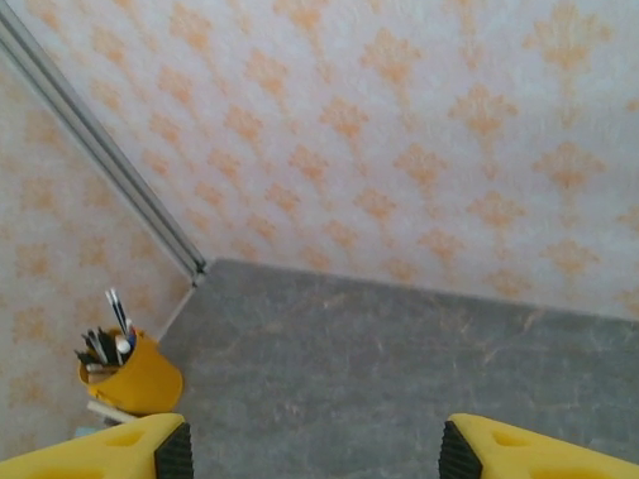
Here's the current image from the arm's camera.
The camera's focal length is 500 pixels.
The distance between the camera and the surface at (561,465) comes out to 0.069 m.
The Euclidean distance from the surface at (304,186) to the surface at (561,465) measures 0.587 m.
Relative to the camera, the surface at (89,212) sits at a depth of 0.771 m.
